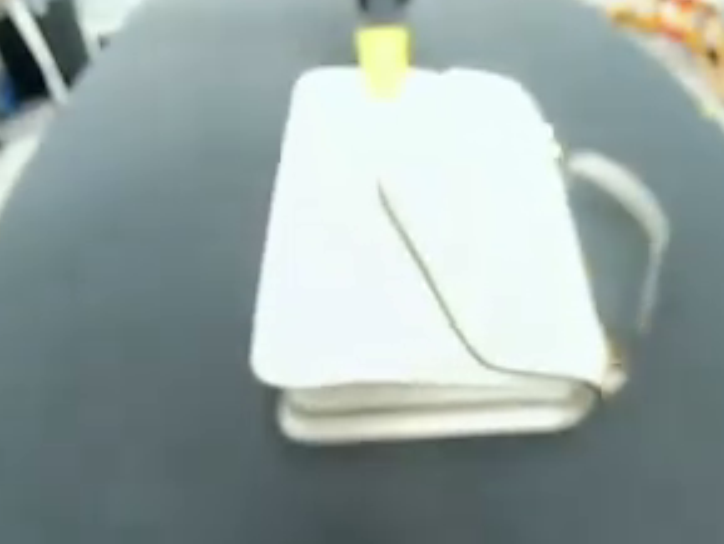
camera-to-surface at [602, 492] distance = 20 centimetres
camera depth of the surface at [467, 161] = 25 centimetres
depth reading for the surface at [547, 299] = 20 centimetres
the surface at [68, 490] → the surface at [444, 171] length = 23 centimetres
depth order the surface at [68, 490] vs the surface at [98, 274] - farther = the surface at [98, 274]
